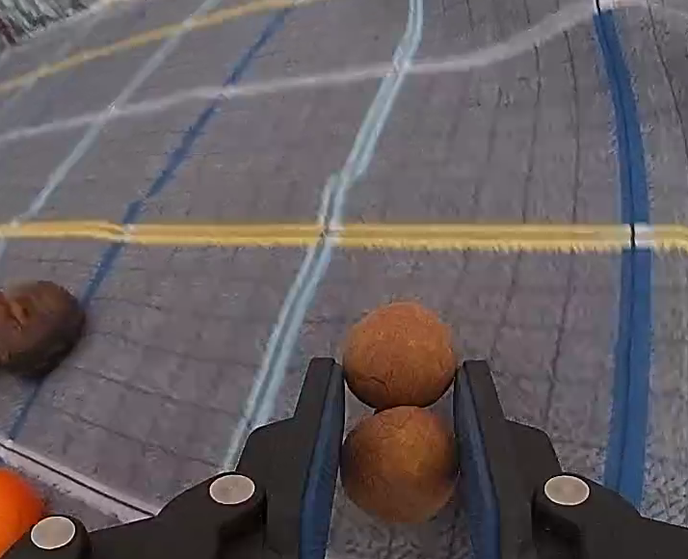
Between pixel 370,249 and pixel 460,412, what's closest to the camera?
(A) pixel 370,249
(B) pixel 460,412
B
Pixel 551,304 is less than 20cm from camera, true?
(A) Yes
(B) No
A
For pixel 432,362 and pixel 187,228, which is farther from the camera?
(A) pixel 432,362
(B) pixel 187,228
B
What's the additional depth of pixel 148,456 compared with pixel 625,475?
5cm
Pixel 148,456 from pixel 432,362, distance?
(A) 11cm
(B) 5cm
A
